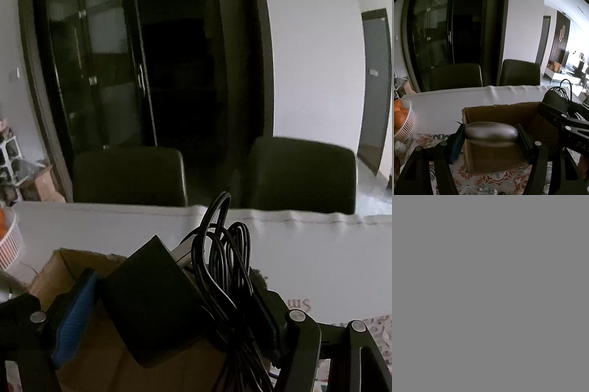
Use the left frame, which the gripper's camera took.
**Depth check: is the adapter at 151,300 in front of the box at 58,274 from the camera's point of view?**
yes

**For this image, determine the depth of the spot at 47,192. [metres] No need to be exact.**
approximately 1.50 m

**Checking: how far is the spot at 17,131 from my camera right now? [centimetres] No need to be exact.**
approximately 136 cm

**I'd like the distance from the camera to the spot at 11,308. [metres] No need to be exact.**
approximately 0.08 m

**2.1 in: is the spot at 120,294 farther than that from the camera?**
yes

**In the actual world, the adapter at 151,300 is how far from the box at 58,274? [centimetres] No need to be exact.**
approximately 19 cm

